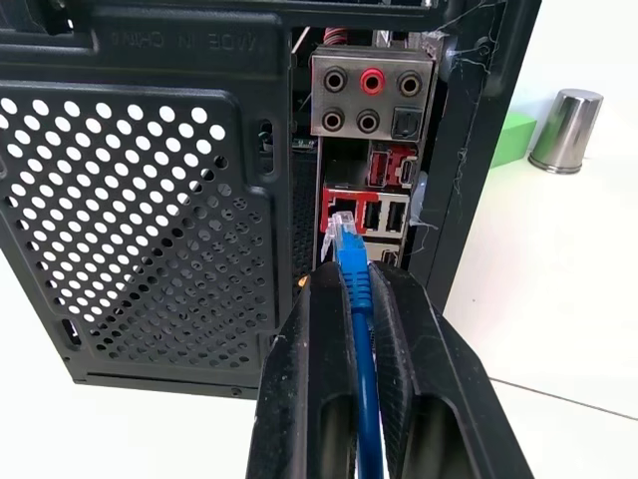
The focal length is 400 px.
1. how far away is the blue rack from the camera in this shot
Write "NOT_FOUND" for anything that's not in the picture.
NOT_FOUND
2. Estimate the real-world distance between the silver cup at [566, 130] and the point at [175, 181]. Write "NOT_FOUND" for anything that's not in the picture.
About 0.457 m
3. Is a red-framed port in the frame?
Yep
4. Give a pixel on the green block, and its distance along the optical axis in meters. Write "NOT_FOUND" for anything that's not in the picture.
[513, 136], 0.456 m
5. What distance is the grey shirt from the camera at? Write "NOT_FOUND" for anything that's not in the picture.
NOT_FOUND
